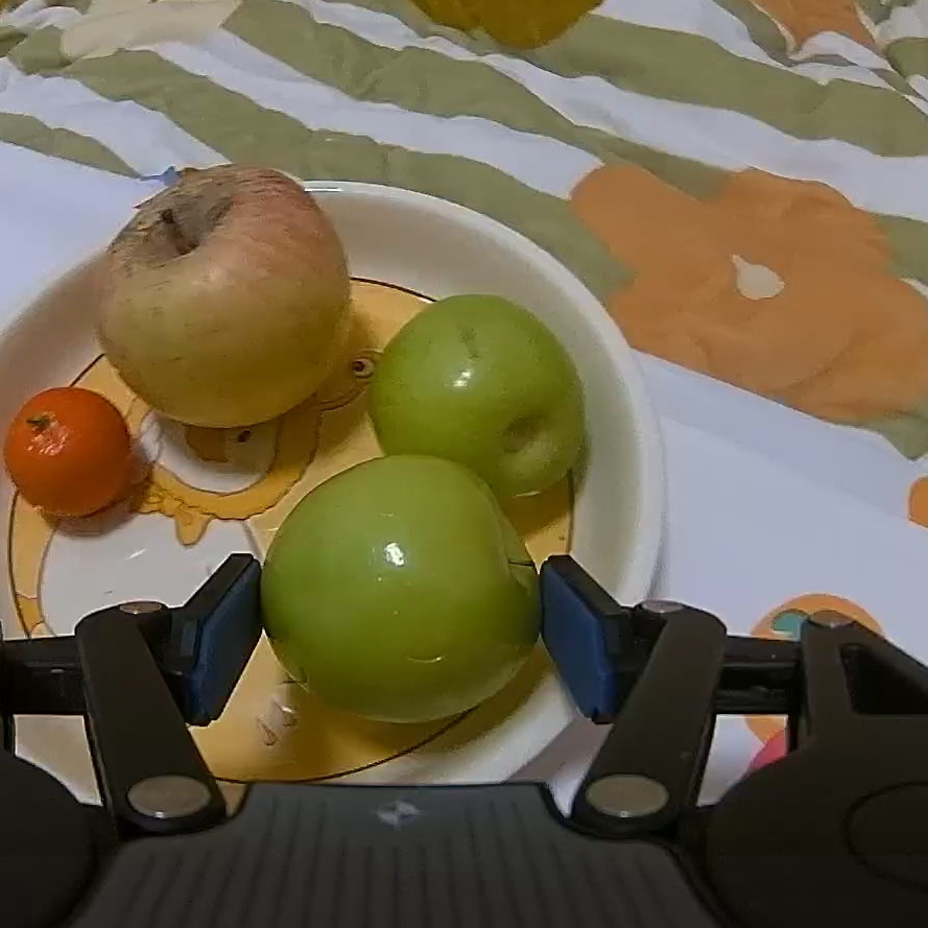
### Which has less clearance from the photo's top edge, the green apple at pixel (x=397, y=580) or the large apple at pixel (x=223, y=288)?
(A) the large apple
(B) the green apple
A

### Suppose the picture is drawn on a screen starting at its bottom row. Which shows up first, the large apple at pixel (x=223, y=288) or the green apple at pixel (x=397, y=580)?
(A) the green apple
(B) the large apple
A

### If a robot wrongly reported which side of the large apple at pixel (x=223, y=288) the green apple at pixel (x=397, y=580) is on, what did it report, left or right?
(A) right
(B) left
B

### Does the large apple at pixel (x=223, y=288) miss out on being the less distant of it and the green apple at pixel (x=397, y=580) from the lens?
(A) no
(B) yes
B

